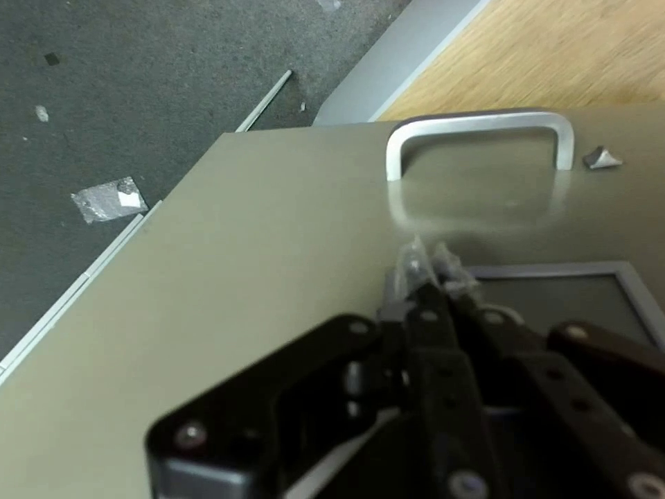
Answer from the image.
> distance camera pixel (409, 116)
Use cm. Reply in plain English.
48.0 cm.
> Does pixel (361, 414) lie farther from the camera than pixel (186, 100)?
No.
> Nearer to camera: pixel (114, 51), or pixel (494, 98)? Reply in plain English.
The nearer one is pixel (494, 98).
